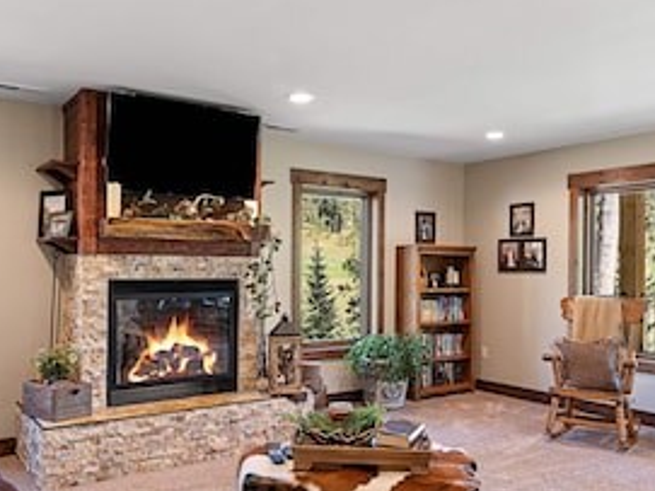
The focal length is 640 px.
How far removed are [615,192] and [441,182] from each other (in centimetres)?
170

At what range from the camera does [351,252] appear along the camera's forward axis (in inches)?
242

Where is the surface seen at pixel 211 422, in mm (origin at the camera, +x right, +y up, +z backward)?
(-764, -1173, -4194)

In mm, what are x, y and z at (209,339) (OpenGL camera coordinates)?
(-849, -689, -4594)

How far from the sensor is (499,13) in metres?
2.82

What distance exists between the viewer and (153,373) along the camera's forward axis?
4321 millimetres

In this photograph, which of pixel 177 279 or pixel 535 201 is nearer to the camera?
pixel 177 279

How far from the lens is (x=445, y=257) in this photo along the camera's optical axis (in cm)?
654

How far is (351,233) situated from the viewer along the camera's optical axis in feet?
20.1

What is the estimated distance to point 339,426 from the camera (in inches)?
92.9

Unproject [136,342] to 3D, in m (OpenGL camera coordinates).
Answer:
(-1.27, -0.66, -4.27)

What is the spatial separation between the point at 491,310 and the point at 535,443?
2.03m

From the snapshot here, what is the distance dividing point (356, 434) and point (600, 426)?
302 centimetres

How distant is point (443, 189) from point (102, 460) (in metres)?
4.28

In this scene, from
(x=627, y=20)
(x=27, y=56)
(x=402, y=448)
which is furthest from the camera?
(x=27, y=56)

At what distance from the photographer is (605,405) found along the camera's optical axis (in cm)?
479

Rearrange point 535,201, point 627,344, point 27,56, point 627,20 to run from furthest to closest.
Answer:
point 535,201 > point 627,344 > point 27,56 > point 627,20

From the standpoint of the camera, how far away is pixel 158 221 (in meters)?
4.18

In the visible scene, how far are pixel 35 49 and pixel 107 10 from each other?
724 millimetres

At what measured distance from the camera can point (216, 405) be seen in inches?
167

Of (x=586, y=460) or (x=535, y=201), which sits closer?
(x=586, y=460)

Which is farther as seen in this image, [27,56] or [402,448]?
[27,56]

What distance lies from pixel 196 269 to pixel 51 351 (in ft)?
3.51
